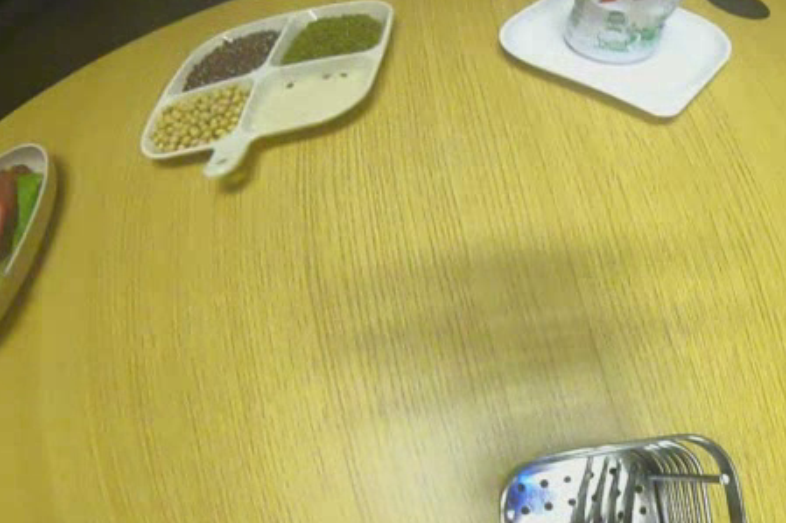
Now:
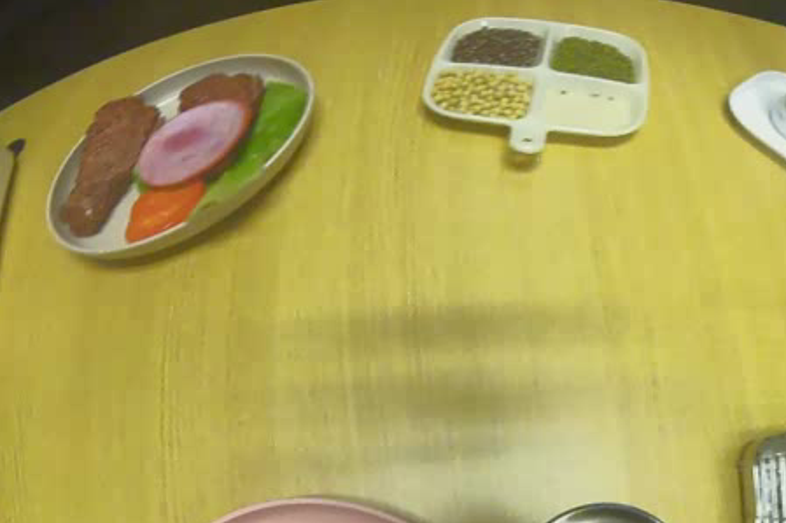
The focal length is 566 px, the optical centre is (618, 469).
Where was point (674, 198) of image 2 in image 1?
[409, 167]
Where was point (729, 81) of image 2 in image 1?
[513, 7]
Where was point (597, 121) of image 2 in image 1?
[319, 107]
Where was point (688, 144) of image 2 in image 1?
[442, 97]
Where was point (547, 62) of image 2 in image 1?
[274, 58]
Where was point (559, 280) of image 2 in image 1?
[264, 310]
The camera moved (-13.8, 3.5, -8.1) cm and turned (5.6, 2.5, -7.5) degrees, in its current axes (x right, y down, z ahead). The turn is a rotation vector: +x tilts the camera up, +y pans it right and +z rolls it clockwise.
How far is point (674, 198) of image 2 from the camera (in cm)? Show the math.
Same point in image 1: (409, 167)
Lens distortion: too large to triangulate
Depth ~ 33.9 cm
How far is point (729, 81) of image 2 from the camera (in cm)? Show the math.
Same point in image 1: (513, 7)
Lens distortion: too large to triangulate
Depth ~ 37.6 cm
